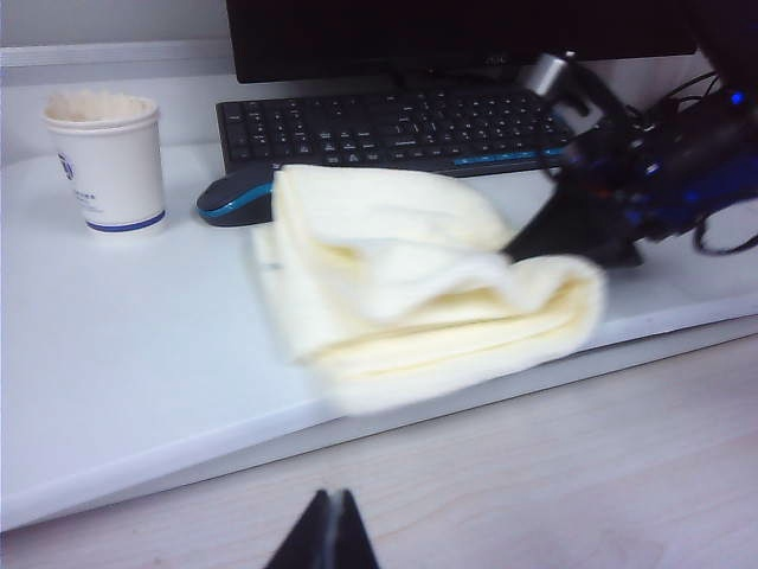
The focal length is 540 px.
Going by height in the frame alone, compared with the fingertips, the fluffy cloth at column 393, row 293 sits higher.
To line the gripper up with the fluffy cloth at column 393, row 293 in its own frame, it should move 1.0 cm to the right and 6.7 cm down.
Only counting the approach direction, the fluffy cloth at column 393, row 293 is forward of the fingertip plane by 19.1 cm.
